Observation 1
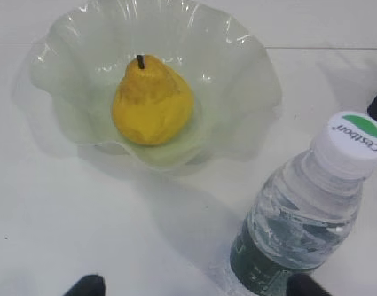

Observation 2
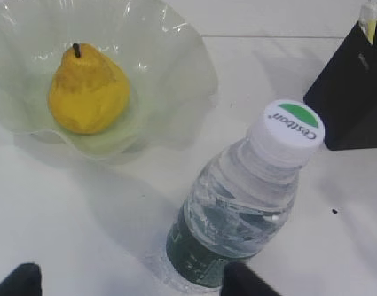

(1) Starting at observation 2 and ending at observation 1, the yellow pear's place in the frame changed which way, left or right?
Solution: right
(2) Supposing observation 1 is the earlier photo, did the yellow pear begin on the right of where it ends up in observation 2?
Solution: yes
